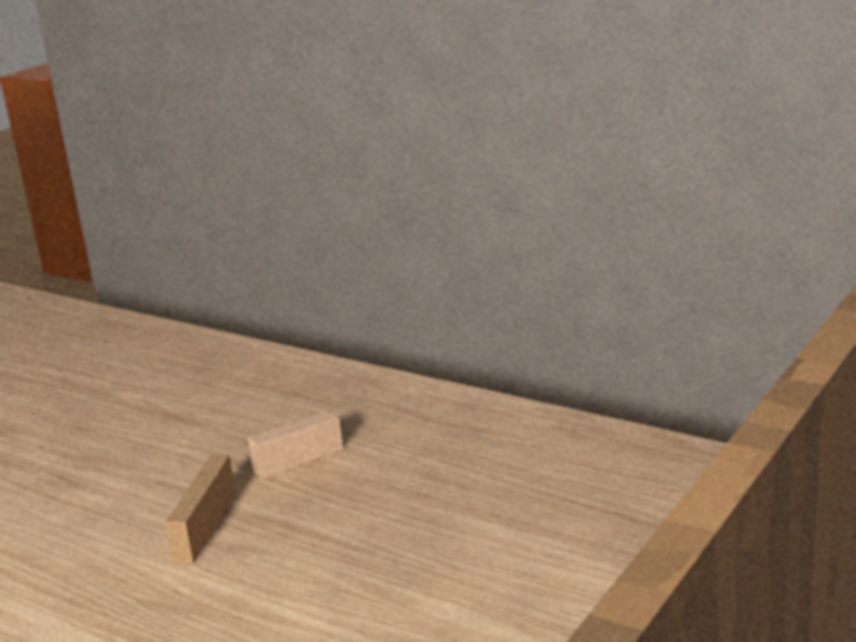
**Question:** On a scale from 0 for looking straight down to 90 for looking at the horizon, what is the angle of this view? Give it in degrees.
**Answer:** 66°

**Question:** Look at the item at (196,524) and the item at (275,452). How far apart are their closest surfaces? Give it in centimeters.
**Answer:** 2.9 centimetres

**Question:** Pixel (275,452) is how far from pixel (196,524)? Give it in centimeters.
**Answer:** 12.4 centimetres

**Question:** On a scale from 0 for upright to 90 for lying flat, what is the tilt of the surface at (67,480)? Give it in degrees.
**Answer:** 90°

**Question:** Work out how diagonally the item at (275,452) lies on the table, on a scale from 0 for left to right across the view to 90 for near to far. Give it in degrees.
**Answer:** 31°

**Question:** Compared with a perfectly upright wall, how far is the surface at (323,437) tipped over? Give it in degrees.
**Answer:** 0°

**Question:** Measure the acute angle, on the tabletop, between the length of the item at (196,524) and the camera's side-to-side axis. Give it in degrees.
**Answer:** 79°

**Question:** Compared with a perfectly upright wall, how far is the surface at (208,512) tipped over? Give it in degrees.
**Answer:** 0°

